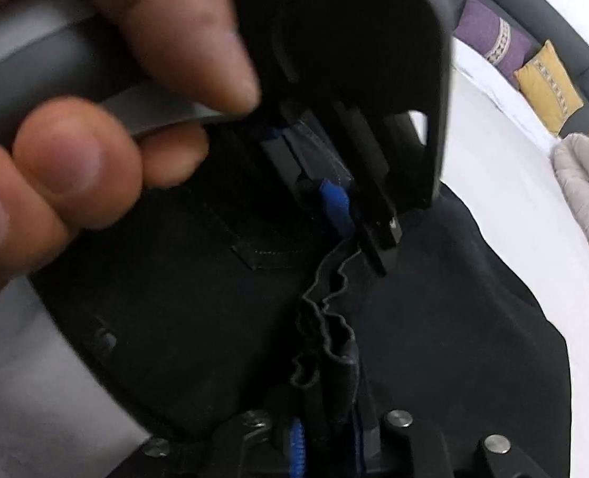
[INFO] the surface at (466, 40) camera depth (inches): 40.0
[INFO] camera depth of the surface at (551, 177) (inches): 28.0
[INFO] the surface at (468, 31) or the surface at (139, 461) farther away: surface at (468, 31)
[INFO] the surface at (220, 450) observed depth (inches): 2.7
